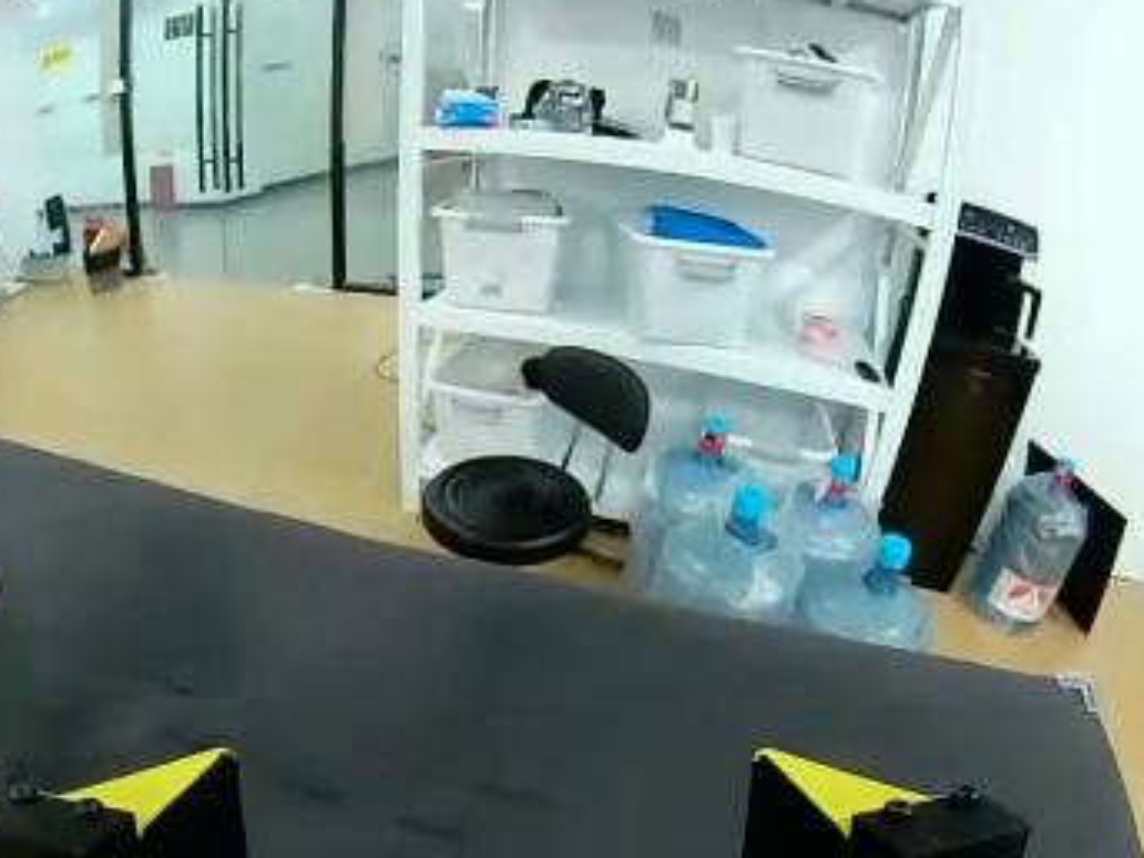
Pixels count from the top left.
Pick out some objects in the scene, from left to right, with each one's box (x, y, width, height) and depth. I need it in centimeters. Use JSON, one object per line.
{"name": "white metal shelf", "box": [419, 126, 515, 103], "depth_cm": 113.0}
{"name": "white metal shelf", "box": [419, 289, 476, 123], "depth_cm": 149.2}
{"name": "black stool", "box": [422, 346, 226, 219], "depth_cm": 130.8}
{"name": "clear plastic storage bin", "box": [429, 339, 143, 127], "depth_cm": 163.2}
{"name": "clear plastic storage bin", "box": [432, 190, 137, 123], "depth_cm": 144.6}
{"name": "large blue water bottle", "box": [629, 416, 116, 173], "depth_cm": 134.6}
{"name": "large blue water bottle", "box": [648, 486, 153, 136], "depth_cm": 113.5}
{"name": "clear plastic storage bin", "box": [735, 47, 150, 136], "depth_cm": 110.6}
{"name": "large blue water bottle", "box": [788, 452, 93, 137], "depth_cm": 122.2}
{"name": "large blue water bottle", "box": [798, 532, 133, 120], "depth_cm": 105.6}

